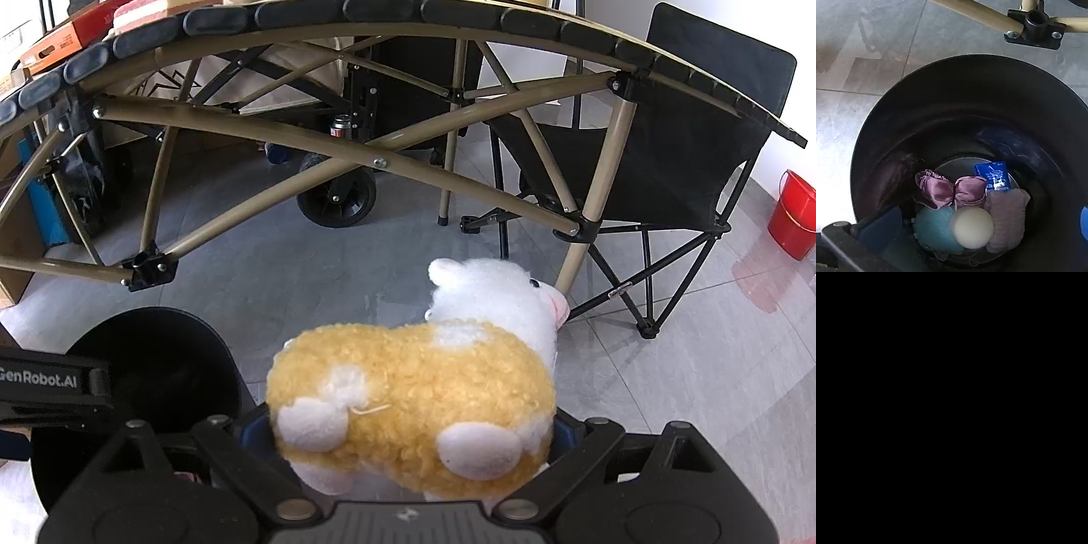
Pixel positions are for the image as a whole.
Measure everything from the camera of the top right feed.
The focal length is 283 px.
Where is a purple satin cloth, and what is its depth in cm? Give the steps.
Pixel: (950, 187)
Edge pixels: (919, 187), (984, 196)
Span in pixels = √((984 − 919)² + (196 − 187)²) = 66 px
Actual span ≈ 10.0 cm
Distance = focal length × actual span / span in pixels = 283 × 10.0 / 66 = 42.9 cm
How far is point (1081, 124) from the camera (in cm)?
25.7
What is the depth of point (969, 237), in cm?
38.8
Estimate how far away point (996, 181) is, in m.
0.455
